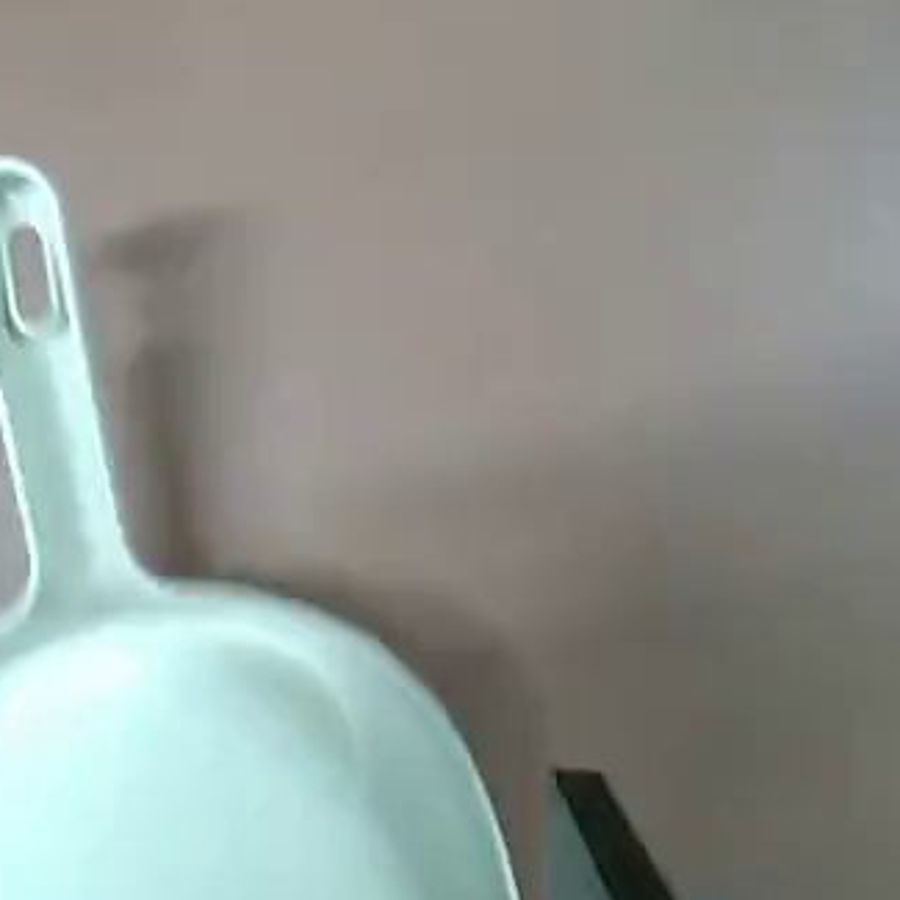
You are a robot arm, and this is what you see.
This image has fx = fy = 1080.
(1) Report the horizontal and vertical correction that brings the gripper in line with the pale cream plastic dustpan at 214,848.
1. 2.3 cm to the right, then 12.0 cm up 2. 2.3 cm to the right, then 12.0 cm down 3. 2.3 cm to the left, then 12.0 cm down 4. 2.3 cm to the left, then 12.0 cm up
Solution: 3.
